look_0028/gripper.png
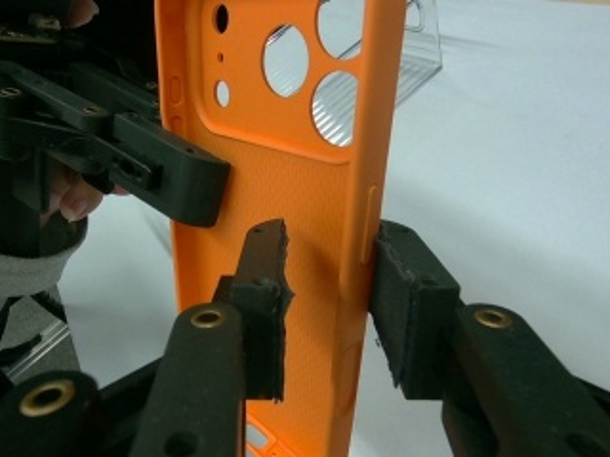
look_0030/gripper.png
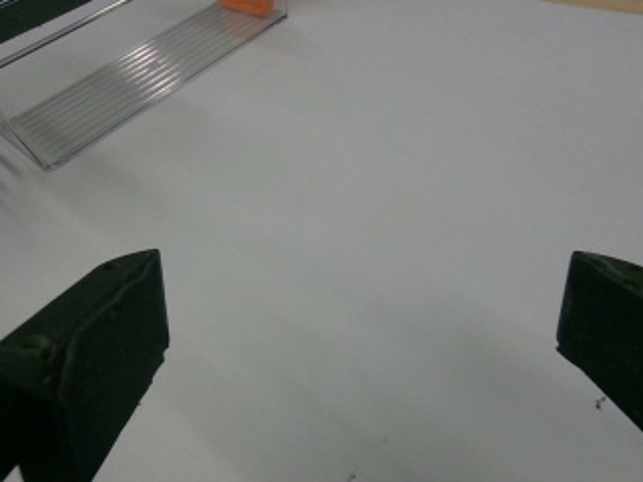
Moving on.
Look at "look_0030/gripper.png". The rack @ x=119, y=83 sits 14 in from the camera.
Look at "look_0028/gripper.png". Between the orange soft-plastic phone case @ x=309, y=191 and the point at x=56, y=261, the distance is 7 in.
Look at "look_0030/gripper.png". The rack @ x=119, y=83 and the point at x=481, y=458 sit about 15 in from each other.
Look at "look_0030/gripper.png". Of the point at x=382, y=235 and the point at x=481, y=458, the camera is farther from the point at x=382, y=235.
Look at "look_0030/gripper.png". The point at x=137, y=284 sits 3 in from the camera.
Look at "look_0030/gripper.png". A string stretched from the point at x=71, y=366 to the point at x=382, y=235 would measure 7 in.
